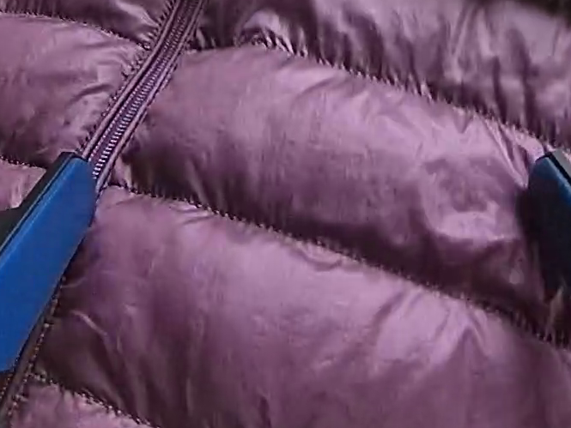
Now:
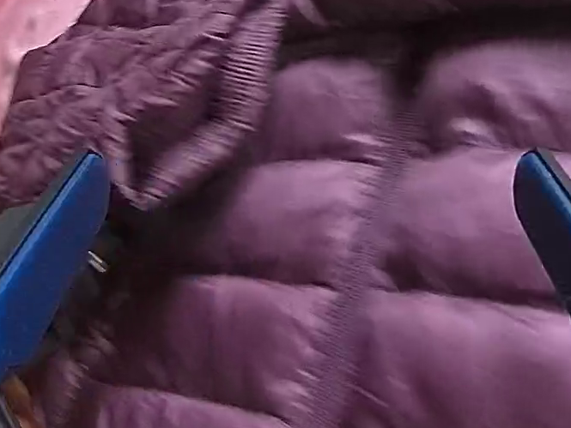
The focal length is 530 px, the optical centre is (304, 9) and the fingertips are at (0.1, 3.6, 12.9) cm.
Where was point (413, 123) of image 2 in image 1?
[200, 8]
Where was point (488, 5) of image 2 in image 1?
out of view
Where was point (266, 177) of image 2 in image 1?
[8, 25]
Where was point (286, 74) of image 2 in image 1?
out of view
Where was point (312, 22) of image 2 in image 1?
out of view
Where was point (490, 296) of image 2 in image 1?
[270, 220]
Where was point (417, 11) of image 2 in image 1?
out of view
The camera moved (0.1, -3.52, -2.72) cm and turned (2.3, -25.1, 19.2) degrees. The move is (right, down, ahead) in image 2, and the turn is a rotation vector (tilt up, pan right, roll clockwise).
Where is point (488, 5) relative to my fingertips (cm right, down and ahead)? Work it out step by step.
In image 1: out of view, so can't triangulate
Depth ≈ 16.3 cm
Right of the camera ≈ 5.9 cm
Down from the camera ≈ -0.1 cm
From the fingertips = (right, down, depth) − fingertips = (5.9, -0.1, 16.3) − (0.1, 3.6, 12.9) = (5.8, -3.7, 3.4) cm
Between the fingers? no
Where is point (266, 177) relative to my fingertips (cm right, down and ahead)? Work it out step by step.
In image 1: (8, 25)
Lens distortion: noticeable, but triangulation still works here
Without the rotation = (8, 25) rotated by (-2.3, 25.1, -19.2) degrees = (284, 92)
Shift in y = 92 − 177 = -85 px
Pixels from centre = 92 − 9 = 83 px
Depth = (focal length × move down − pixels from centre × move ahead) / shift = (530 × (-3.52) − 83 × (-2.72)) / (-85) = (-1865.6 − (-225.76)) / (-85) = -1639.84 / (-85) = 19.3 cm
Right of the camera ≈ -1.4 cm
Down from the camera ≈ 6.3 cm
From the fingertips = (right, down, depth) − fingertips = (-1.4, 6.3, 19.3) − (0.1, 3.6, 12.9) = (-1.5, 2.7, 6.4) cm
Between the fingers? no
